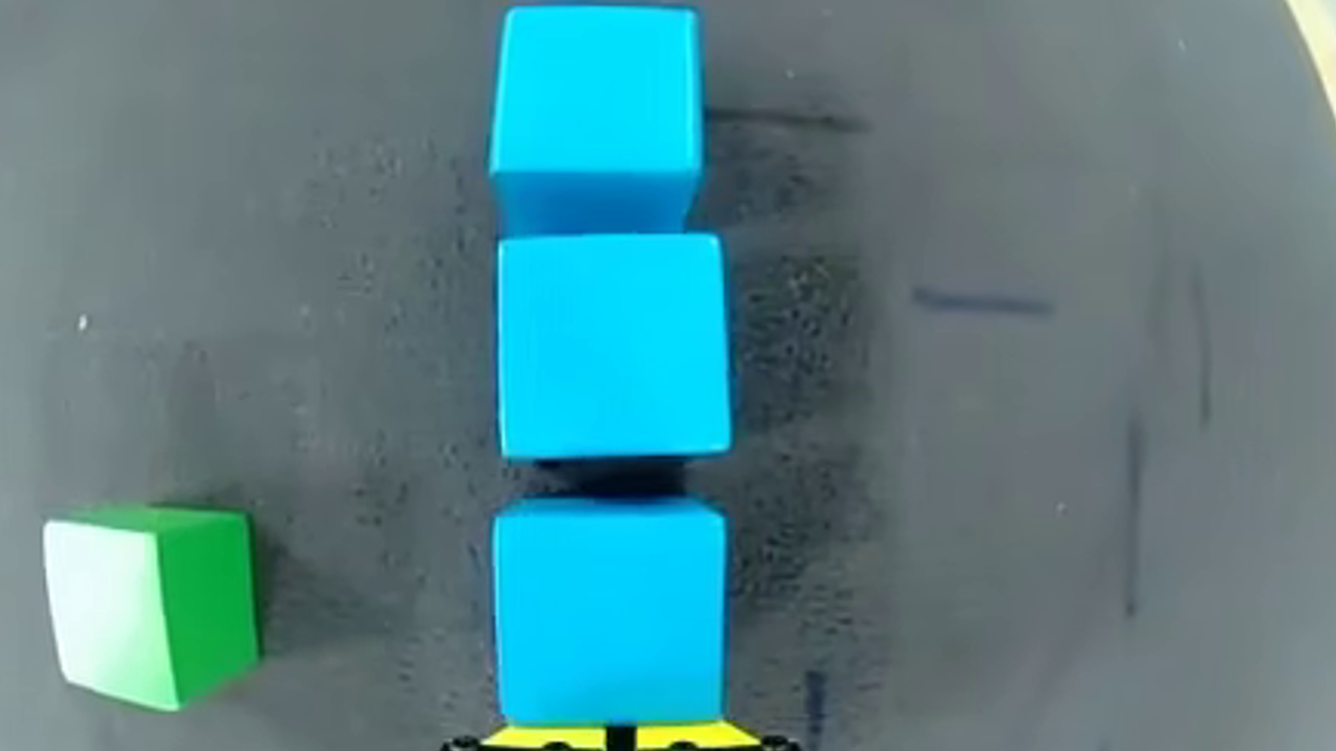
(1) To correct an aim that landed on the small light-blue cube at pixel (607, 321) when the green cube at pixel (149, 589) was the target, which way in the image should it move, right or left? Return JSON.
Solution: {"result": "left"}
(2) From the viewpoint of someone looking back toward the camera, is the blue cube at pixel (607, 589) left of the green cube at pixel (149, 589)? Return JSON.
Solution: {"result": "yes"}
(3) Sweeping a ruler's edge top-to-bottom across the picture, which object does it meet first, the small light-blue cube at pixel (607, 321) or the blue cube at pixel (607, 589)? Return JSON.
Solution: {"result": "the small light-blue cube"}
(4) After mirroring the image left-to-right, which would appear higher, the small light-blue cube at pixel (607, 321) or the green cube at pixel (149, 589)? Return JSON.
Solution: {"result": "the small light-blue cube"}
